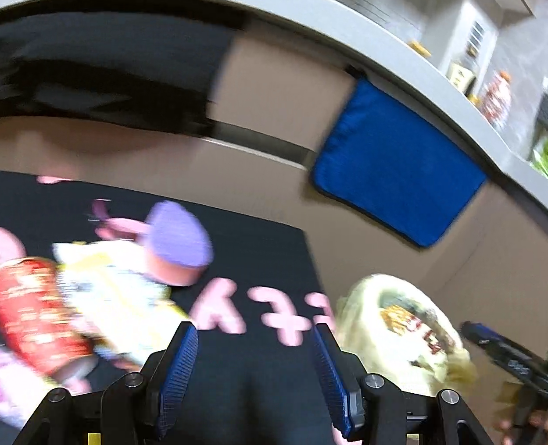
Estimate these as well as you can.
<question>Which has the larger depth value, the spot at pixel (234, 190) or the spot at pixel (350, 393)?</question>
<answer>the spot at pixel (234, 190)</answer>
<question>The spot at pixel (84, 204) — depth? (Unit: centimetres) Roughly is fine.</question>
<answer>29 cm</answer>
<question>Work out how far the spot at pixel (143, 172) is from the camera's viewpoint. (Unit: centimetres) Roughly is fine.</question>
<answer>34 cm</answer>
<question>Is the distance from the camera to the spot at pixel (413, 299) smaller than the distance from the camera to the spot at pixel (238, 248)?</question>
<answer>no</answer>
